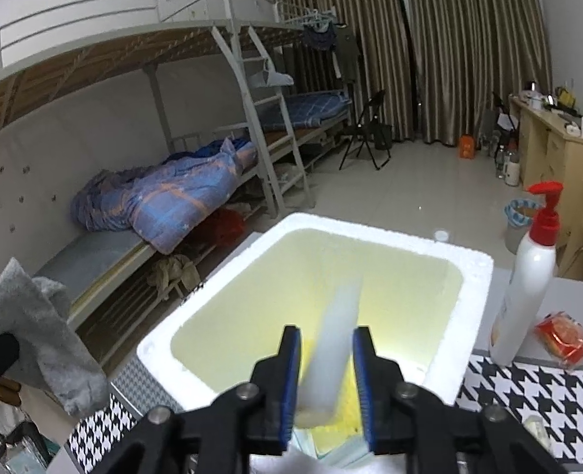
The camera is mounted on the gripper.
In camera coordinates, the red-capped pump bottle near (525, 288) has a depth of 0.2 m.
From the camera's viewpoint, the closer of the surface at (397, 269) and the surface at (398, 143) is the surface at (397, 269).
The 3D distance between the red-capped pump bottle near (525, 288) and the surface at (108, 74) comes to 2.5 m.
